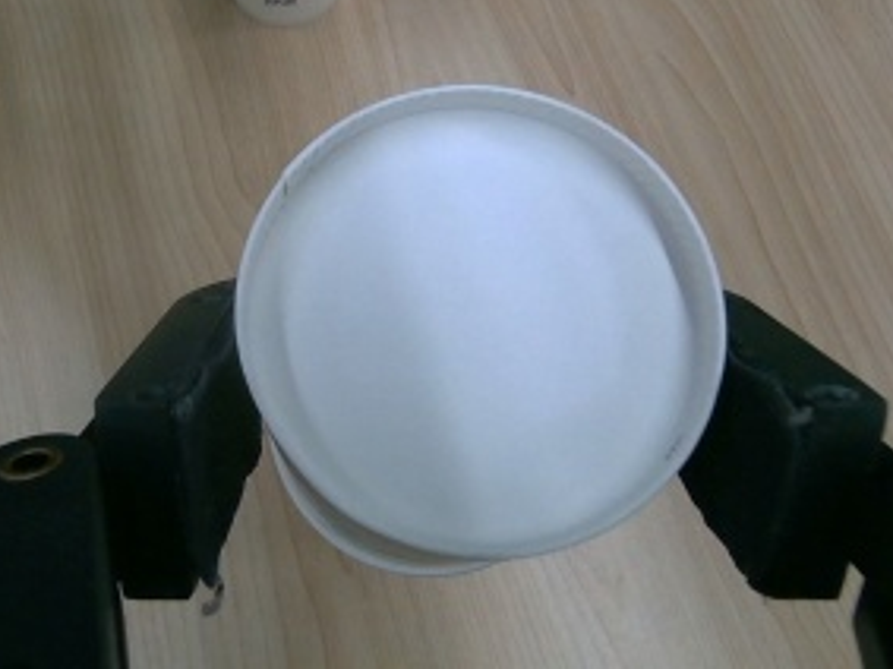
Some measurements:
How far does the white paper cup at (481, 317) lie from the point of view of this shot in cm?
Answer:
Around 7.8 centimeters.
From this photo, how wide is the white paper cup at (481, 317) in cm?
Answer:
About 5.3 centimeters, judging by the image.
